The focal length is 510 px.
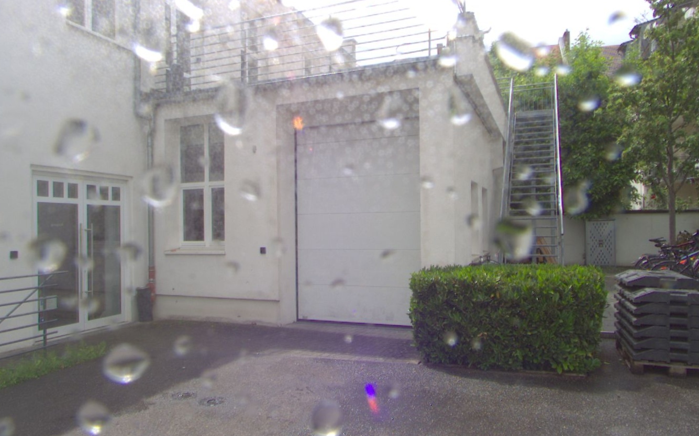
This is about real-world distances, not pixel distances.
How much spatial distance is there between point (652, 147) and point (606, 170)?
16.2ft

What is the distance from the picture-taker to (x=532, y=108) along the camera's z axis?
17.7 meters

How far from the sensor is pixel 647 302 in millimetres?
5317

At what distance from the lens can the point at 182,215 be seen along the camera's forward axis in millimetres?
9838

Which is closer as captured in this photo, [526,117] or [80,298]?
[80,298]

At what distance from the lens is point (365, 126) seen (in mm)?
8871

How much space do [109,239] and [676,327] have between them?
29.7 ft

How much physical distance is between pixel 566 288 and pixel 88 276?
7295mm

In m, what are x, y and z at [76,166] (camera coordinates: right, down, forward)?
(-4.42, -0.81, 8.14)

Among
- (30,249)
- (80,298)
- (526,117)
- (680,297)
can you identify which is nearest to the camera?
(680,297)

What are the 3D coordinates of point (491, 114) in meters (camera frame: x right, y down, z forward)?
(2.82, -1.98, 10.37)

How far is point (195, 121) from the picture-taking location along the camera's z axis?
9757 mm

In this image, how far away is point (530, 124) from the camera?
14.7m

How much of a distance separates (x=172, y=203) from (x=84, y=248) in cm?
182

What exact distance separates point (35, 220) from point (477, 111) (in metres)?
7.80

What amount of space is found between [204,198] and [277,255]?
3.63m

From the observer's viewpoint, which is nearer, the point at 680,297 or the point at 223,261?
the point at 680,297

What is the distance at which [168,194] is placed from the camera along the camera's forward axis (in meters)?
9.57

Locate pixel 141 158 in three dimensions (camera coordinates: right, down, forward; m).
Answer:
(-3.93, -1.08, 9.54)

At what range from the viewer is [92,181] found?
8577 mm

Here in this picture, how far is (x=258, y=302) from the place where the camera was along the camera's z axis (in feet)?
28.9

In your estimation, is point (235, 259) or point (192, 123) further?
point (192, 123)

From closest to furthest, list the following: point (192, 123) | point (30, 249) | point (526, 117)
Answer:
point (30, 249) → point (192, 123) → point (526, 117)
